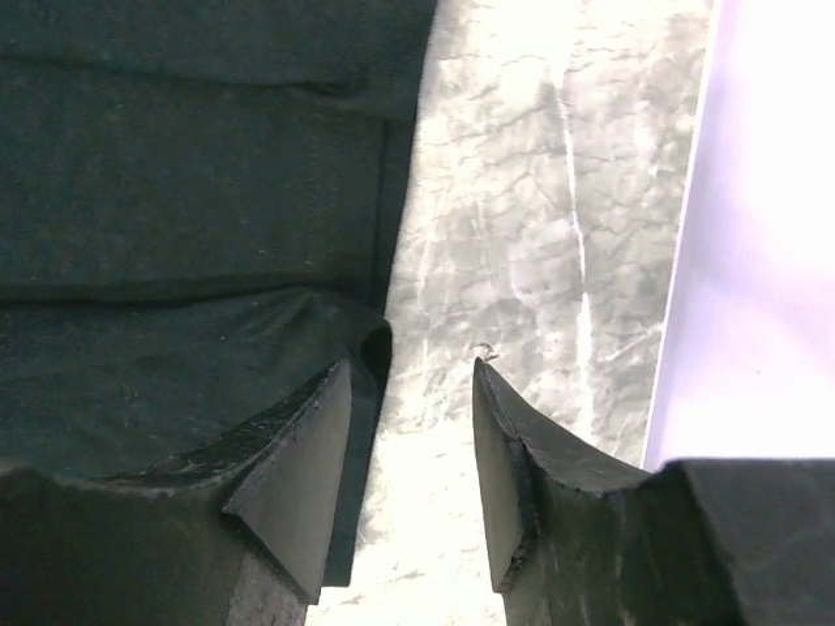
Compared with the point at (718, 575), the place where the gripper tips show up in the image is higher.
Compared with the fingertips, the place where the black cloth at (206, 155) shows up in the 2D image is higher.
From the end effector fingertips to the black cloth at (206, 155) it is 3 inches.
